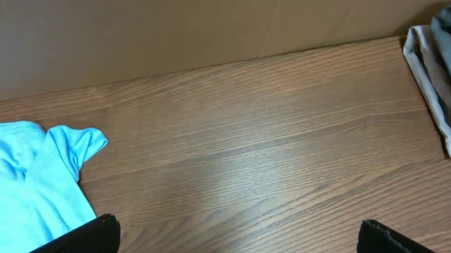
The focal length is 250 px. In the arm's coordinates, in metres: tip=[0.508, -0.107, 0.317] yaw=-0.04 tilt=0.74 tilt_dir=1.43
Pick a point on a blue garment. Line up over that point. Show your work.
Blue garment: pixel (40, 205)
Going straight down, the gripper lands at: (220, 215)
Gap right in the image ≈ -0.262 m
Gap up in the image ≈ 0.010 m
Image right, in the arm's axes = (cos(yaw), sin(yaw)) = (cos(-0.04), sin(-0.04)) = (0.999, -0.040)
Image up, in the arm's axes = (-sin(yaw), cos(yaw)) = (0.040, 0.999)
Move = gap right · image right + gap up · image up = -0.262 · (0.999, -0.040) + 0.010 · (0.040, 0.999) = (-0.261, 0.020) m
Target = tip + move = (0.508, -0.107) + (-0.261, 0.020) = (0.247, -0.087) m
Distance to move = √((-0.261)² + 0.020²) = 0.262 m
Lined up already (within 0.02 m)? 0.262 ≥ 0.02, so no
